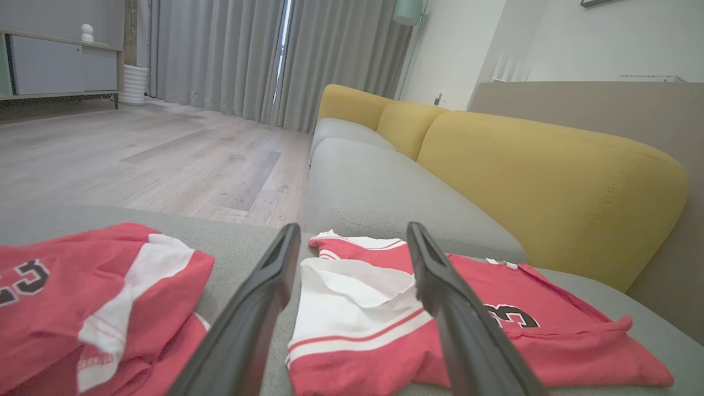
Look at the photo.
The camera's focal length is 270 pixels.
From the viewpoint of this photo, pixel (x=461, y=185) is 1.15 m away.
From the viewpoint of this photo, pixel (x=616, y=234) is 0.64 m away.
From the viewpoint of this photo, pixel (x=196, y=36) is 2.97 m away.
From the viewpoint of this photo, pixel (x=395, y=15) is 2.75 m away.
